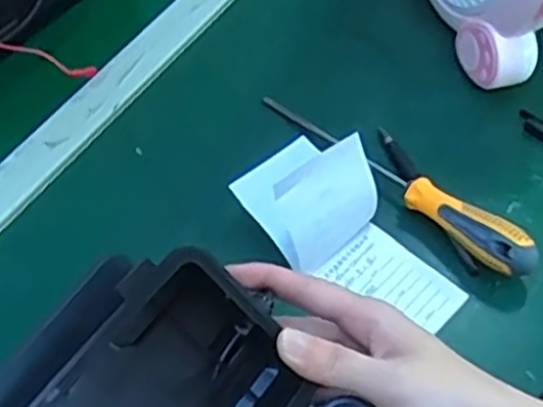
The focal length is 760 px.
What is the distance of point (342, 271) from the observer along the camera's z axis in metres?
0.499

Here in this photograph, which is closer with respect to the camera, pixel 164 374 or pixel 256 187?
pixel 164 374

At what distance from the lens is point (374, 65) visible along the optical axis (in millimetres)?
597

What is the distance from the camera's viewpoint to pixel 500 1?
1.741 ft

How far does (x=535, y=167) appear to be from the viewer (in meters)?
0.542

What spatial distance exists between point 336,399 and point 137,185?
0.874 ft

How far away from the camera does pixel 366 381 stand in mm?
348

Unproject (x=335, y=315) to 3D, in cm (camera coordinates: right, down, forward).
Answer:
(3.3, 5.7, 38.2)

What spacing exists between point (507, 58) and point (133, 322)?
344 mm

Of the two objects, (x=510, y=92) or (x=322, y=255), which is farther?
(x=510, y=92)

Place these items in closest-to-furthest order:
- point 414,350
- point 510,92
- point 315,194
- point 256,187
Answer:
point 414,350
point 315,194
point 256,187
point 510,92

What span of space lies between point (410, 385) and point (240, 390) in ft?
0.324

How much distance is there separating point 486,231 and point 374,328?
14.2cm

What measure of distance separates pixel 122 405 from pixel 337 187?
19.1 centimetres

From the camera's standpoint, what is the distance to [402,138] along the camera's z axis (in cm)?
54.8

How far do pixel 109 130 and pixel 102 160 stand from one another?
2.5 cm

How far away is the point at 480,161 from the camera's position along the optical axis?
1.743ft

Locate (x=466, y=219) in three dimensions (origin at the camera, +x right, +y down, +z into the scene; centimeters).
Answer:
(12.5, 1.0, 48.5)

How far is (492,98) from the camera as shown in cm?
57.2

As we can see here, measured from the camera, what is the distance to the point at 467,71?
1.950 ft

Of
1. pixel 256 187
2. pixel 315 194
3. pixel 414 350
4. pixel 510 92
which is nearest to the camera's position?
pixel 414 350

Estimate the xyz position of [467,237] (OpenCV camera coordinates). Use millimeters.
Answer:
(125, 22, 483)

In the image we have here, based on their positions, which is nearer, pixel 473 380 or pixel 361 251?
pixel 473 380
